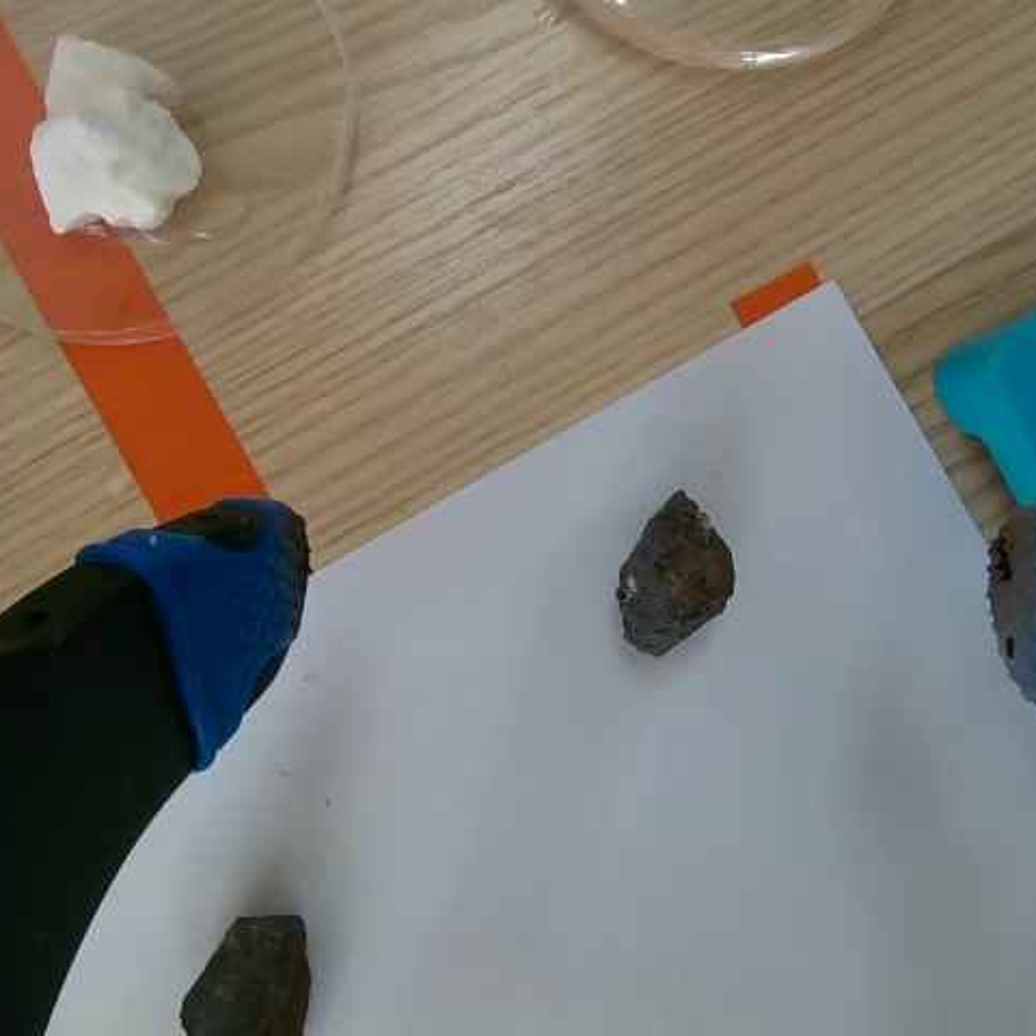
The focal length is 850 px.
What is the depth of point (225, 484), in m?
0.16
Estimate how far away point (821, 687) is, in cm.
16.6
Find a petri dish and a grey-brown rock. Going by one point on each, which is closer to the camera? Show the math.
Petri dish: pixel (296, 195), depth: about 16.4 cm
Grey-brown rock: pixel (247, 978), depth: about 13.8 cm
Depths: 13.8 < 16.4
Answer: grey-brown rock
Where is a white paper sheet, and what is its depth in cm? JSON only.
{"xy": [590, 864], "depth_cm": 15.9}
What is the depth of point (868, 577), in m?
0.17
